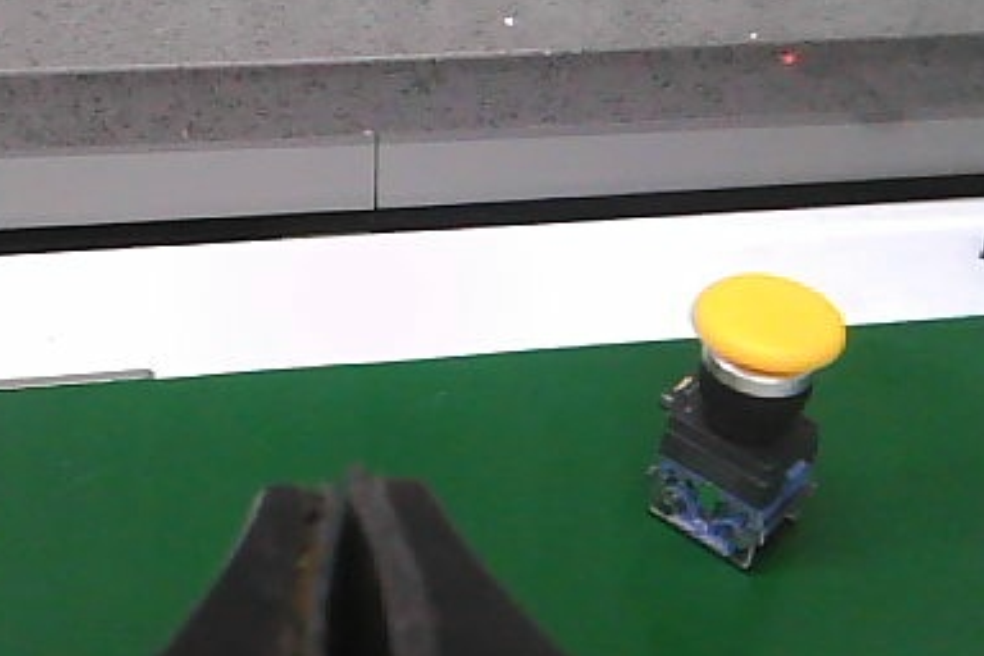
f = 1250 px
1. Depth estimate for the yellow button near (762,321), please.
about 0.328 m
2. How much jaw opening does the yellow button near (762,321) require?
about 0.037 m
